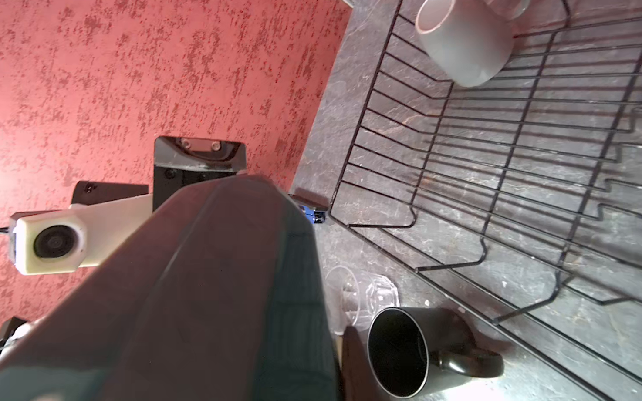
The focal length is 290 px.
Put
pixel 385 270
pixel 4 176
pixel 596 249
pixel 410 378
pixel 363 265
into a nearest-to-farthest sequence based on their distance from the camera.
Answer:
pixel 596 249 → pixel 410 378 → pixel 385 270 → pixel 363 265 → pixel 4 176

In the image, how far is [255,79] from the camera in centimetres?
70.8

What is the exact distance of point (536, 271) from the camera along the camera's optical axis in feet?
1.015

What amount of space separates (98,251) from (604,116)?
18.02 inches

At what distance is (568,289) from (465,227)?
115 millimetres

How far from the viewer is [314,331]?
0.067 meters

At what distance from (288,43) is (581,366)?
0.750m

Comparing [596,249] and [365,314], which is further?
[365,314]

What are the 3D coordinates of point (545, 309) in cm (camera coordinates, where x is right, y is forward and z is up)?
(22.5, 29.9, -10.2)

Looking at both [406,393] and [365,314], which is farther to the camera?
[365,314]

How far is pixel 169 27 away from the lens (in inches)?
23.28

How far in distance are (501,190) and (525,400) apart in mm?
200

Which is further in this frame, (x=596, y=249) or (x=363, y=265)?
(x=363, y=265)

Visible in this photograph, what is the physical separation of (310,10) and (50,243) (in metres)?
0.729

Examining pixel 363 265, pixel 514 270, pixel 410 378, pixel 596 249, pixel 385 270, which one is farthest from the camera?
pixel 363 265

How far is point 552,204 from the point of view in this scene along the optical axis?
12.06 inches

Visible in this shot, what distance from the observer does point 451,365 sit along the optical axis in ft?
0.949

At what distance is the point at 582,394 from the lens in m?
0.269

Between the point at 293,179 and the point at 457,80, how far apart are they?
472mm

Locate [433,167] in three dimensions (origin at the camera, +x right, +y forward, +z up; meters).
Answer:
(0.167, 0.432, 0.047)

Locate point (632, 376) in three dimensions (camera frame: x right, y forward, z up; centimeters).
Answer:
(25.2, 24.4, -13.3)

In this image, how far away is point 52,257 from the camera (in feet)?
0.621

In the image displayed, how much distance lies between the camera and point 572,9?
0.318m
